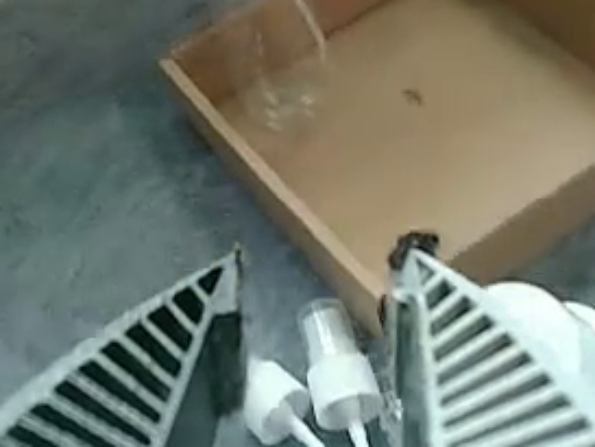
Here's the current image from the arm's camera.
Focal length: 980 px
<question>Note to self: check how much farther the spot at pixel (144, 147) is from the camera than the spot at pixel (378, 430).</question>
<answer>Approx. 0.092 m</answer>
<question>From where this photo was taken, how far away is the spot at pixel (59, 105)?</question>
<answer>Approx. 0.454 m</answer>
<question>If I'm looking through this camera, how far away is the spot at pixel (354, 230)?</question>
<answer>Approx. 0.386 m</answer>
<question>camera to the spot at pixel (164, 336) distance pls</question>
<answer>Approx. 0.118 m</answer>
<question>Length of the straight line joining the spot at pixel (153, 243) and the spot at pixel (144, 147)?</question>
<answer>Approx. 0.051 m</answer>
